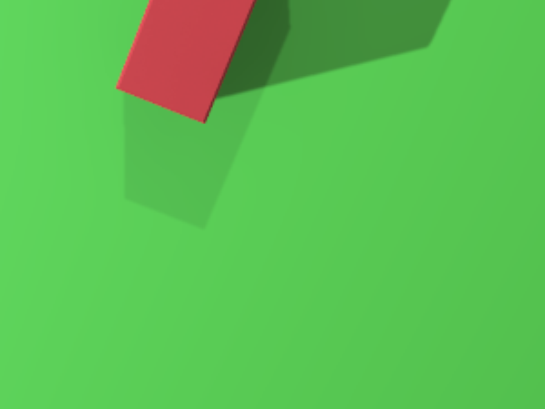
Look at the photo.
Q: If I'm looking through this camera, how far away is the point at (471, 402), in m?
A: It's 0.269 meters away.
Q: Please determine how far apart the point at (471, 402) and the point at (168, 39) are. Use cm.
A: Close to 15.0 centimeters.
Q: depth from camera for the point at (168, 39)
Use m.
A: Roughly 0.194 meters.
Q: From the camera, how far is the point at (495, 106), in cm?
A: Estimated at 24.5 centimeters.
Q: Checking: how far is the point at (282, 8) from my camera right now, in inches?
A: It's 9.1 inches away.
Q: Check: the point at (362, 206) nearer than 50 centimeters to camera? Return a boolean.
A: true
